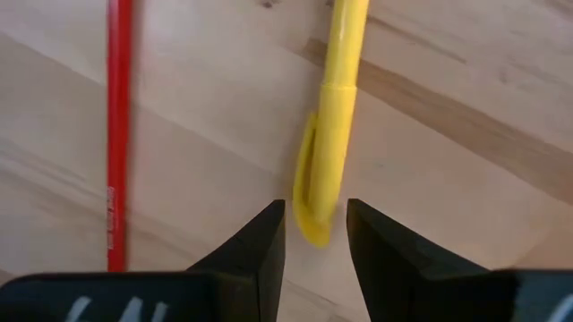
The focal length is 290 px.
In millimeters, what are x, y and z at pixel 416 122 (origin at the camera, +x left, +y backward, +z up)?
(-43, -99, 13)

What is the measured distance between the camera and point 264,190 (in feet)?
0.387

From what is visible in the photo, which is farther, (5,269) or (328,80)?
(5,269)

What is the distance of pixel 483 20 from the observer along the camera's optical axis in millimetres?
85

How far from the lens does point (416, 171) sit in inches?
4.15

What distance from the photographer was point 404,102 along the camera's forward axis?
0.097 metres

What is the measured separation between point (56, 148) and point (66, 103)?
0.076 feet

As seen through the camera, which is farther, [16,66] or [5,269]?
[5,269]

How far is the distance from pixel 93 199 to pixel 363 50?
13.3 centimetres

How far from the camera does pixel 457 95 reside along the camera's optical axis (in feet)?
0.307

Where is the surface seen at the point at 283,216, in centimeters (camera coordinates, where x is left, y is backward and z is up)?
(0.2, -9.0, -1.7)

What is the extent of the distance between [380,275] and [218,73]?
3.26 inches

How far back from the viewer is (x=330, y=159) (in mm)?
100

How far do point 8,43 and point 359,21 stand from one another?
0.130 m

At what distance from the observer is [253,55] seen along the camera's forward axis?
98 mm

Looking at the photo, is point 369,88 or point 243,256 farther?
point 369,88

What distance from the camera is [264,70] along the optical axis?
10.0 centimetres
